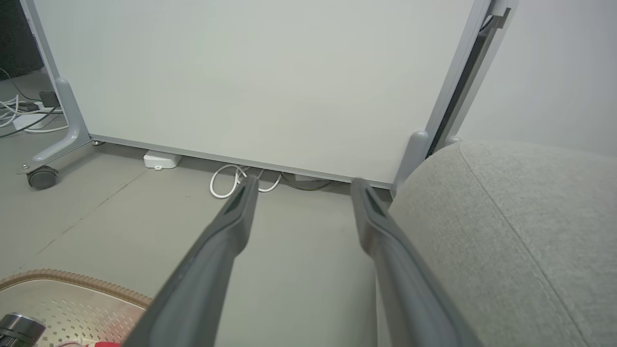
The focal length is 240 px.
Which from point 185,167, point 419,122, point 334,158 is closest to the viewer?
point 419,122

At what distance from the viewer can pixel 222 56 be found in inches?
20.70

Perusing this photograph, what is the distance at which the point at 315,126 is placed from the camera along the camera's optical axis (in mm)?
588

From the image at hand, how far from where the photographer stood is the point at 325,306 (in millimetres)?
439

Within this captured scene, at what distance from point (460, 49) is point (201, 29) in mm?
537

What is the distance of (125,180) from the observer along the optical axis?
66.4cm

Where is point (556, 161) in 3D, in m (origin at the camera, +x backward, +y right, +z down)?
(-0.222, 0.250, -0.011)

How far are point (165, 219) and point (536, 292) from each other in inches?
25.41

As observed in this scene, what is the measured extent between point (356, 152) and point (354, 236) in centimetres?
21.3

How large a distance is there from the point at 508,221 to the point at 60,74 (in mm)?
980

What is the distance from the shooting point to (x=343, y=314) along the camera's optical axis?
0.429 m

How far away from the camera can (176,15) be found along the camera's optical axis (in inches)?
19.33

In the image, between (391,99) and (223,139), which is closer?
(391,99)

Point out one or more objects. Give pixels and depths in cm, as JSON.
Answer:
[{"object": "grey woven seat", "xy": [520, 232], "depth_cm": 16.2}]

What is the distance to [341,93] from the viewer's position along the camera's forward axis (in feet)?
1.755

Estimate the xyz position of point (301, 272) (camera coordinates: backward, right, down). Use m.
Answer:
(-0.490, -0.009, 0.209)

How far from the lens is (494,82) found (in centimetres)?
47.6

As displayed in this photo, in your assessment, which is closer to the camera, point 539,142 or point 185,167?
point 539,142
